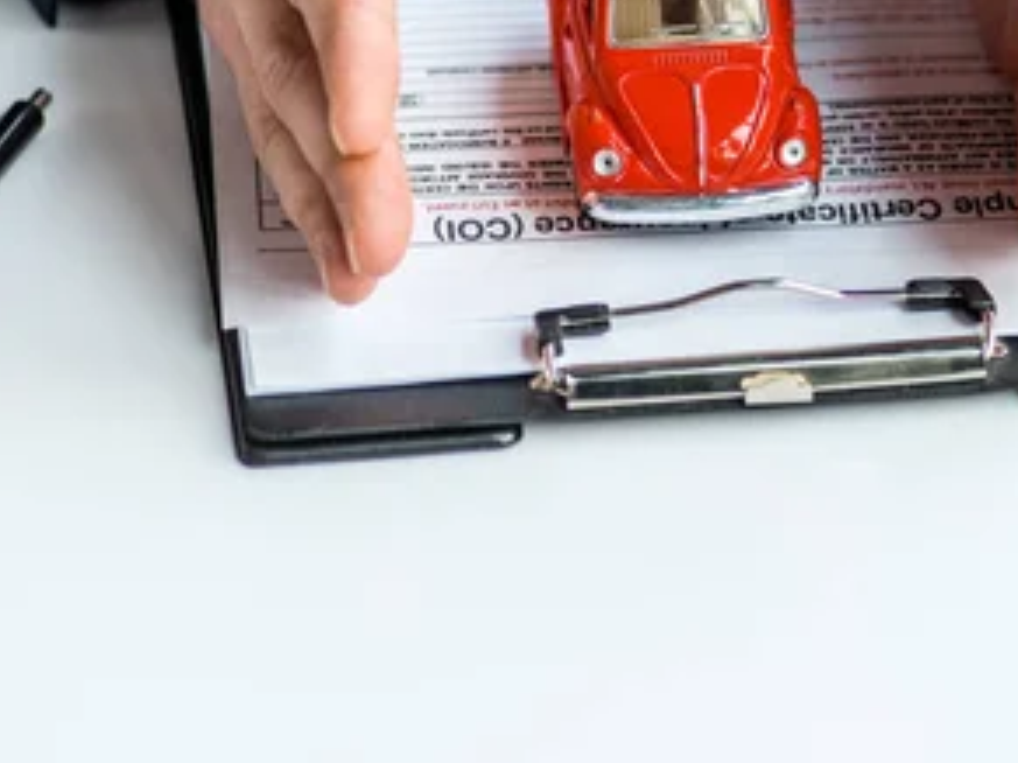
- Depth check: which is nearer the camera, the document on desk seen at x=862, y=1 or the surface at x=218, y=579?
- The surface at x=218, y=579.
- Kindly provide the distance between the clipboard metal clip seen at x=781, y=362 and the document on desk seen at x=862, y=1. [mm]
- That's roughly 126 mm.
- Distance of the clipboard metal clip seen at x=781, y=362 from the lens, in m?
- 0.761 m, roughly.
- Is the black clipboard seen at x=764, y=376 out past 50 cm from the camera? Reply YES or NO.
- YES
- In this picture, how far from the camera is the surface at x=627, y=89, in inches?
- I'd estimate 30.6 in.
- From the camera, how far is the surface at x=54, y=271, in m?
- 0.785 m or so.
